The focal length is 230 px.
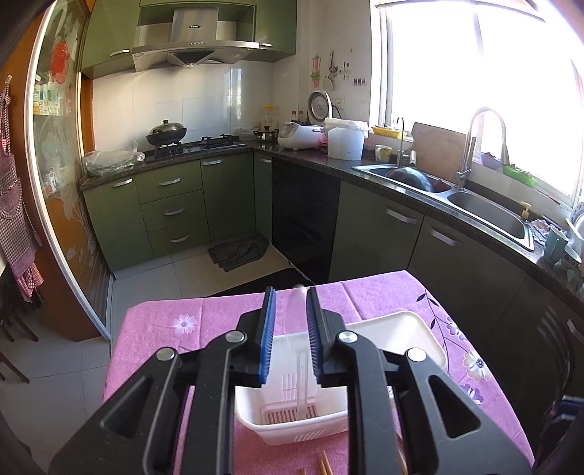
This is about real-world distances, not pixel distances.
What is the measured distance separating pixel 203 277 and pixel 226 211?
532 millimetres

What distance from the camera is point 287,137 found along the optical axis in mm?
1289

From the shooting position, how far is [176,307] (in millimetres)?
351

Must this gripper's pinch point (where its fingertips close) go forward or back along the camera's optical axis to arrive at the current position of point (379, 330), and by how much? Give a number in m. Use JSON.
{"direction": "forward", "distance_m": 0.026}

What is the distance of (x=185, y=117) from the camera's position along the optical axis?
158.9cm

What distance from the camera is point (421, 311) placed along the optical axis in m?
0.346

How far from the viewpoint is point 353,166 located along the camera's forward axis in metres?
0.981

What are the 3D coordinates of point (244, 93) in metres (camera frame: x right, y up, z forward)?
(-0.435, 1.376, 1.771)

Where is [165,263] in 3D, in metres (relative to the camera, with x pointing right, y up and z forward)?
(-0.990, -0.189, 1.579)

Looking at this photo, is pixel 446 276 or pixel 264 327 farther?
pixel 446 276

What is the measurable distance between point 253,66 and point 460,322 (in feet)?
7.946

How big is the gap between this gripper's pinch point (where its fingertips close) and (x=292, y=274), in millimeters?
1416

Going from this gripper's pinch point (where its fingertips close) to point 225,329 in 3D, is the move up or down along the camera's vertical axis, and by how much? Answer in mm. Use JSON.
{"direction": "down", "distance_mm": 105}

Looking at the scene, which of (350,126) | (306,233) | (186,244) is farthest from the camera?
(186,244)

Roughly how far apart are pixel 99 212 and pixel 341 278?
158.1 centimetres

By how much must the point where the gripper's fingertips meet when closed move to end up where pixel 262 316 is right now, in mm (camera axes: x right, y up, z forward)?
(-12, 0, -35)

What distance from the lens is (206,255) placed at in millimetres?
1710

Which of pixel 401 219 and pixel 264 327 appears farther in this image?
pixel 401 219

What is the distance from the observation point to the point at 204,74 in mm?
1483

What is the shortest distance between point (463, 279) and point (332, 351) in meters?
0.712

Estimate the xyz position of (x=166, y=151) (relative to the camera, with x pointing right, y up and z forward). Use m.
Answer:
(-0.925, 0.660, 1.413)

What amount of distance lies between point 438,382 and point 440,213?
26.67 inches

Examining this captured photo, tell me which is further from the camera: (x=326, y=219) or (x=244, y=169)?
(x=244, y=169)

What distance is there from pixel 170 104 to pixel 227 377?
2.090 metres

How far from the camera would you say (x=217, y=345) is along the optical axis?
2.85 inches

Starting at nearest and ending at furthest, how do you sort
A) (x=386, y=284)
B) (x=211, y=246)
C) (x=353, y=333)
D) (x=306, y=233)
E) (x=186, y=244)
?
1. (x=353, y=333)
2. (x=386, y=284)
3. (x=306, y=233)
4. (x=186, y=244)
5. (x=211, y=246)

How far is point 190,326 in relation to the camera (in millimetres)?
320
